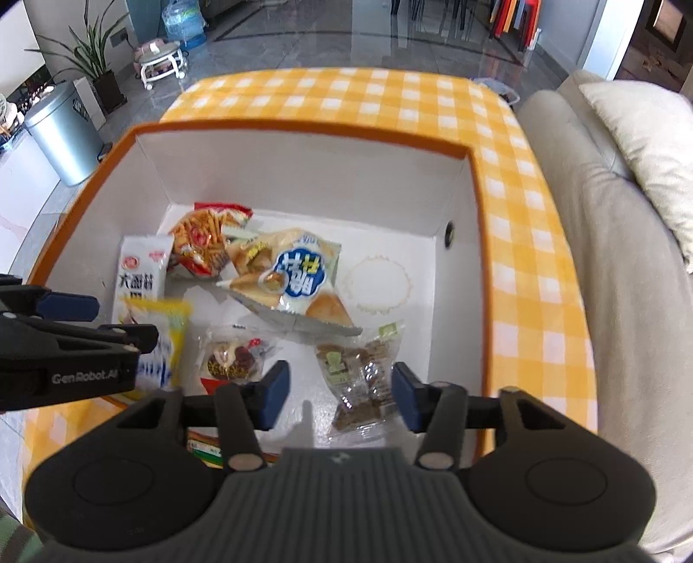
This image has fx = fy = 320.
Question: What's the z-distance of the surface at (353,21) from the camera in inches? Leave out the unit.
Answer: 68.2

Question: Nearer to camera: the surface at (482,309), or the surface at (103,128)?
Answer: surface at (482,309)

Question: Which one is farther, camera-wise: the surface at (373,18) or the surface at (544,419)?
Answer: surface at (373,18)

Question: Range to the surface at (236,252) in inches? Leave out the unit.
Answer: 9.1

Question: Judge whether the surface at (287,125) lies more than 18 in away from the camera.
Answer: no

